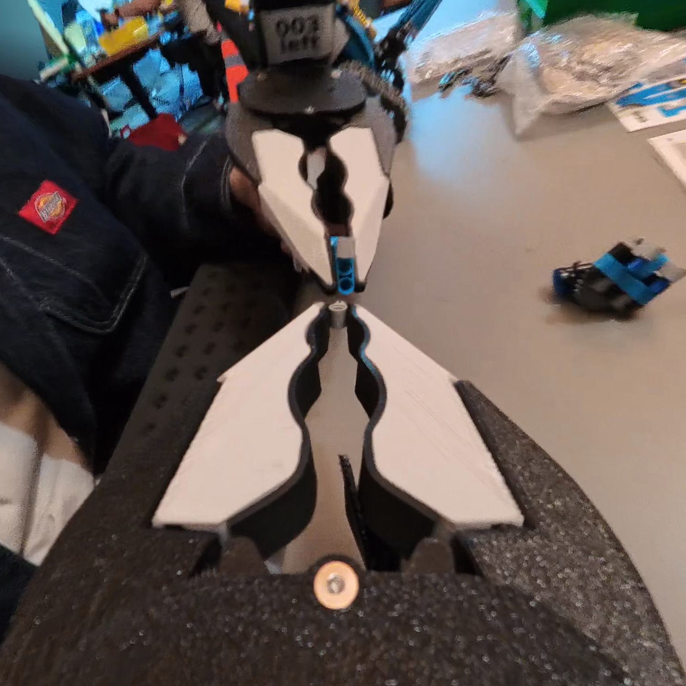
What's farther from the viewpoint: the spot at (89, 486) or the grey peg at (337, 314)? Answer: the spot at (89, 486)
